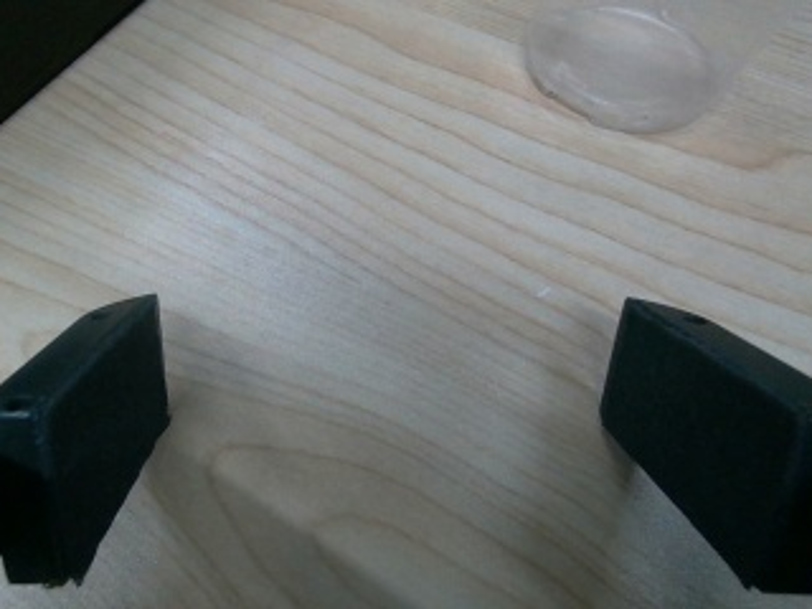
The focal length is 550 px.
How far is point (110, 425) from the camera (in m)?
0.072
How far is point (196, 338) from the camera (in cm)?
10.7
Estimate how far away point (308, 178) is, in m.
0.125
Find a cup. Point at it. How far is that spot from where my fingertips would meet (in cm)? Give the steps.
Where the fingertips would meet: at (372, 336), depth: about 11.2 cm
Cup: at (638, 59), depth: about 14.3 cm
Forward = object depth - fingertip depth = 14.3 - 11.2 = 3.1 cm
Right of the fingertips: about 7.2 cm
Down from the fingertips: about -7.1 cm
Straight-line distance = sqrt(forward^2 + right^2 + down^2) = sqrt(3.1^2 + 7.2^2 + (-7.1)^2) = 10.6 cm
